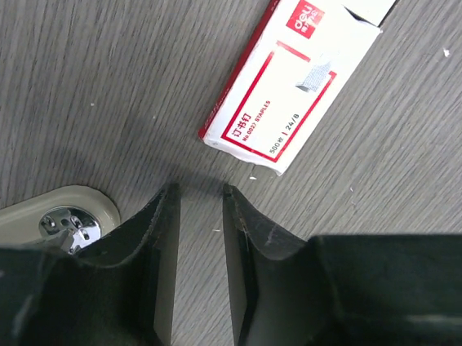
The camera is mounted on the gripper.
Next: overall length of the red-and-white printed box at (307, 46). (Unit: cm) 6.6
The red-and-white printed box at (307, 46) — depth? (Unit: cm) 11.4
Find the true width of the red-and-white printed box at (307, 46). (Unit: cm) 3.9
